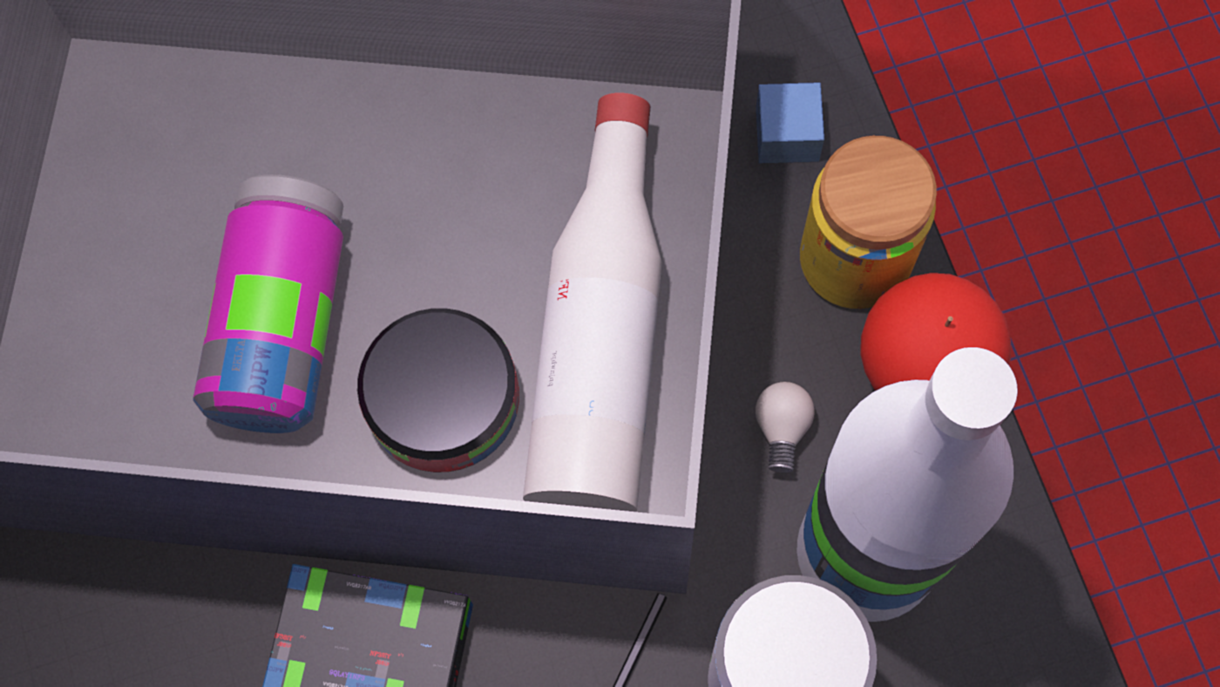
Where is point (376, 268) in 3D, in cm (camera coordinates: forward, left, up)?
(92.2, 13.3, 4.3)

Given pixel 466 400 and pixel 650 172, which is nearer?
pixel 466 400

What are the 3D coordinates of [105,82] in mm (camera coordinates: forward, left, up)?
(963, 299, 155)

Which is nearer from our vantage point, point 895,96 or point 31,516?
point 31,516

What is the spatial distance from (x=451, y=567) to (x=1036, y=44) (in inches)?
44.28

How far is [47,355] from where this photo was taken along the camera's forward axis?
0.910 m

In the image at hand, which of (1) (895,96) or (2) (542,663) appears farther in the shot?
(1) (895,96)

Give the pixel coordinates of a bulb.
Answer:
[783,421]

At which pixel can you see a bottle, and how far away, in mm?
[911,485], 649 mm

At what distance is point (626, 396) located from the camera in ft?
2.751

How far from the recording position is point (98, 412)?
0.899 metres

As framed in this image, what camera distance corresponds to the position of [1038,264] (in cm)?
166.2

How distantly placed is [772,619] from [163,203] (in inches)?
17.16

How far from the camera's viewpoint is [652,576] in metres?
0.823

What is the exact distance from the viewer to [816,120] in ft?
2.999

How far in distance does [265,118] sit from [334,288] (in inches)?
5.18

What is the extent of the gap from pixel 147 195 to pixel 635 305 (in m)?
0.301

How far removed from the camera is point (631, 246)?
2.825 feet

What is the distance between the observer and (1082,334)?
1.637m
